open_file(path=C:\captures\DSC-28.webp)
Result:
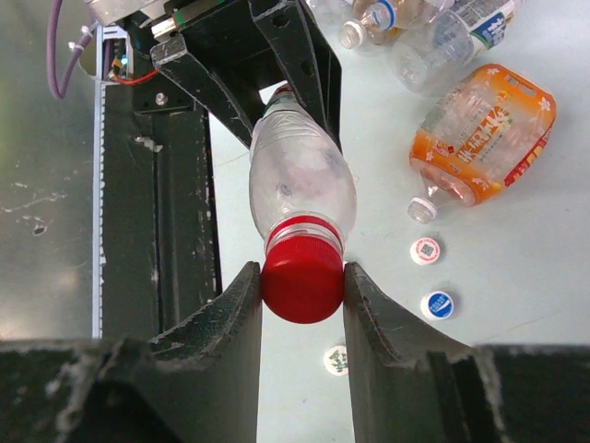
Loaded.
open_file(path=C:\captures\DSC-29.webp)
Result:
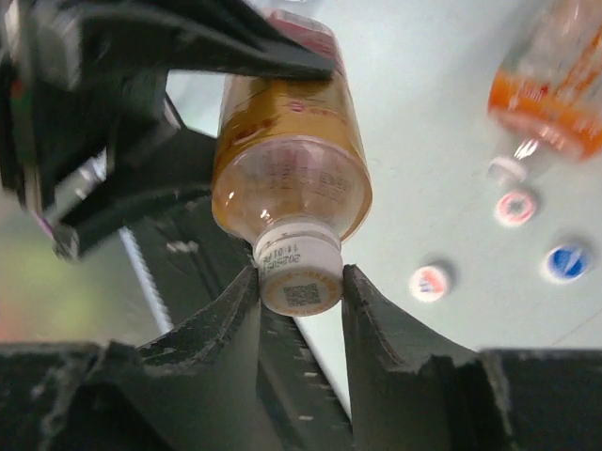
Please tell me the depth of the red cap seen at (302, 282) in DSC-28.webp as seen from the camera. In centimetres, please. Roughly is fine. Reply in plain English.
It's 13 cm away.
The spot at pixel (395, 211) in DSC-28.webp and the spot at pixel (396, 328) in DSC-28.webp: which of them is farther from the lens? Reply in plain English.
The spot at pixel (395, 211) in DSC-28.webp, it's more distant.
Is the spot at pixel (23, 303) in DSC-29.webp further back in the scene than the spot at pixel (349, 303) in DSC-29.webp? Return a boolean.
True
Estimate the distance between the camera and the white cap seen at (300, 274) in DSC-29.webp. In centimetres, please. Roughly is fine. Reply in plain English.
13 cm, roughly.
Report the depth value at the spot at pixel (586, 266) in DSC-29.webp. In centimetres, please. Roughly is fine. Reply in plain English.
About 31 cm from the camera.
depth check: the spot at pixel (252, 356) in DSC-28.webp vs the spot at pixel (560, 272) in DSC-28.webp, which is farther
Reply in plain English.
The spot at pixel (560, 272) in DSC-28.webp is the more distant one.
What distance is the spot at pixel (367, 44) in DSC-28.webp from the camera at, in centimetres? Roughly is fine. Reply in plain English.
Maybe 51 cm.
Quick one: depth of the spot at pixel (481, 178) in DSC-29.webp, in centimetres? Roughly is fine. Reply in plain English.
Close to 37 cm.
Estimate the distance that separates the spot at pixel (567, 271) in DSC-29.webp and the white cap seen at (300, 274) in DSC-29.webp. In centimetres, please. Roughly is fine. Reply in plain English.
28 cm
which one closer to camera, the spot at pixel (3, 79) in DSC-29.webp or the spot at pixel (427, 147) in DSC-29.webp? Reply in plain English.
The spot at pixel (3, 79) in DSC-29.webp sits closer.
